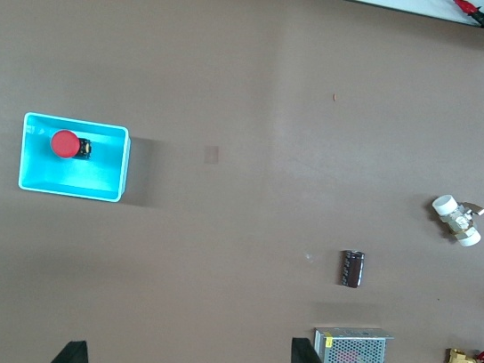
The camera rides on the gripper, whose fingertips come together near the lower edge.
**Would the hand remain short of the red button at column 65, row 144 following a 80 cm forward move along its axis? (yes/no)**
no

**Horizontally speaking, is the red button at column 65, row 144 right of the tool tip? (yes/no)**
no

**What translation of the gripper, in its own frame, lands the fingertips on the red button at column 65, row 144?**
19.7 cm left / 13.5 cm up / 32.6 cm forward

